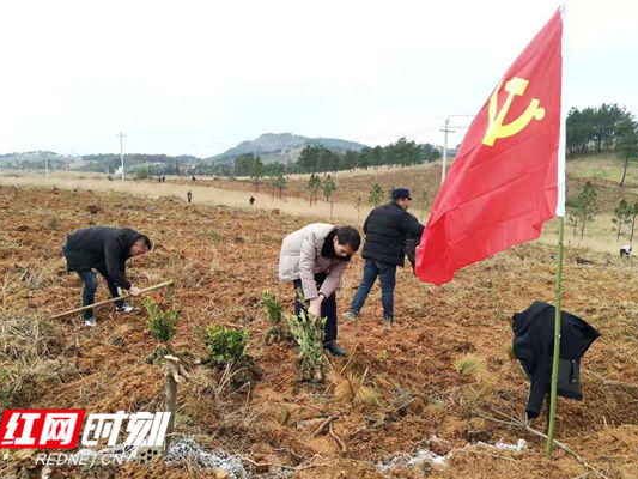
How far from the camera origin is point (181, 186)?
41167 mm

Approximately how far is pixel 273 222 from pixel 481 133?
583 inches

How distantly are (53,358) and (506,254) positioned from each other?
1444 cm

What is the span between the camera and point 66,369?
344 centimetres

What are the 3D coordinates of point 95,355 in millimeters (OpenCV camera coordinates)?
(-2094, 1080, 3821)

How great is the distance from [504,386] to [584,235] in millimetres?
33064

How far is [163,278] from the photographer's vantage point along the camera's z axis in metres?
6.51

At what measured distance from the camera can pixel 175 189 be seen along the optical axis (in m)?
35.7

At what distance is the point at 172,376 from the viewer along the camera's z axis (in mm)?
2296

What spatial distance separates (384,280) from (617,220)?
113ft

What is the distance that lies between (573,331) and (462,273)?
667 centimetres

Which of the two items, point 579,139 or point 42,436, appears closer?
point 42,436

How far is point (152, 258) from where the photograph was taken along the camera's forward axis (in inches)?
314

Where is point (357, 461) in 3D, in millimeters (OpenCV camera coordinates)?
(227, 1324, 2454)

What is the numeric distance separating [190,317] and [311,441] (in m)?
2.73

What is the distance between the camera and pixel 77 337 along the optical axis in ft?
13.7

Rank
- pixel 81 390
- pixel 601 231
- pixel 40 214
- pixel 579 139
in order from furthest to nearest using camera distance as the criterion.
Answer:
pixel 579 139 > pixel 601 231 > pixel 40 214 > pixel 81 390

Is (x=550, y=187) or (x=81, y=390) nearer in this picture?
(x=550, y=187)

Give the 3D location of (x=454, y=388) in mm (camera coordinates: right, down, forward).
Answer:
(1184, 1307, 3618)

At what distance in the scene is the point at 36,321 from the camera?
3982 millimetres

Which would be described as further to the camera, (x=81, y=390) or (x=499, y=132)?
(x=81, y=390)

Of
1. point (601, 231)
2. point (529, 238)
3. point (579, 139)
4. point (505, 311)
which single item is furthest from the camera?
point (579, 139)

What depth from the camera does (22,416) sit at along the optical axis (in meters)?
2.79
